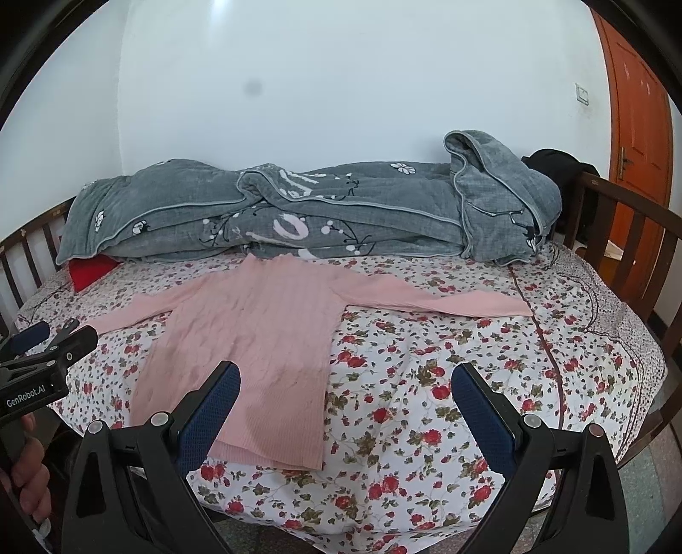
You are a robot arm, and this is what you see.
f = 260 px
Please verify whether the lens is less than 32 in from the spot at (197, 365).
Yes
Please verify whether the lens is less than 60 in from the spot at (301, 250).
Yes
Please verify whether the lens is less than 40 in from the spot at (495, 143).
Yes
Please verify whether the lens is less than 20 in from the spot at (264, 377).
Yes
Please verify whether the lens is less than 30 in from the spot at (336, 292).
Yes
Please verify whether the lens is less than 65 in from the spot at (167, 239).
Yes
